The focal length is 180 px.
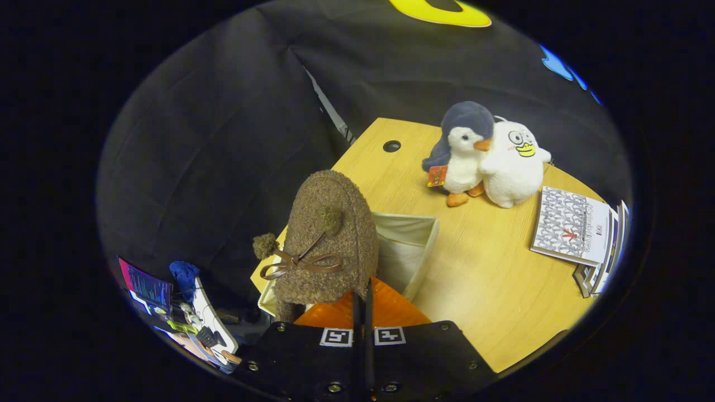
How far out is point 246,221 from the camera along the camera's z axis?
0.760 m

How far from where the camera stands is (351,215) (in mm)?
145

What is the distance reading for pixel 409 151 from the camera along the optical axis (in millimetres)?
525

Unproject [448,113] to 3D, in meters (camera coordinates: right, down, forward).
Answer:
(0.145, -0.186, 0.249)

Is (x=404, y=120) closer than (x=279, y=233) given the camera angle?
Yes

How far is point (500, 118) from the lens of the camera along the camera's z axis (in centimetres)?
24.3

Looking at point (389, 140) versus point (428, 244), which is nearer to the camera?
point (428, 244)

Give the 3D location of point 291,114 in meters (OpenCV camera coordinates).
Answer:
(-0.321, -0.479, 0.671)

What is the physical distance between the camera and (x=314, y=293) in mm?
107

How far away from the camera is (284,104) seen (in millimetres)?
617

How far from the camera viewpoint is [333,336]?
0.062 m

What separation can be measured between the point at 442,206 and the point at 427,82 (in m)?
0.468

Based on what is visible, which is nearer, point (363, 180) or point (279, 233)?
point (363, 180)

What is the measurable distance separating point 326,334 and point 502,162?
371mm

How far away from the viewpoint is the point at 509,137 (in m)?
0.233

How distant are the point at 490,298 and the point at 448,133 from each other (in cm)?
37.1

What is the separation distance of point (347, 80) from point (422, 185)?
1.948 feet

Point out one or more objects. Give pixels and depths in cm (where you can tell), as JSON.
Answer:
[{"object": "light wooden table", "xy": [486, 279], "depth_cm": 28.4}, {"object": "open cream fabric storage box", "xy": [410, 245]}, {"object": "fuzzy brown boucle slipper-style shoe", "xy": [329, 234], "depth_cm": 13.8}]
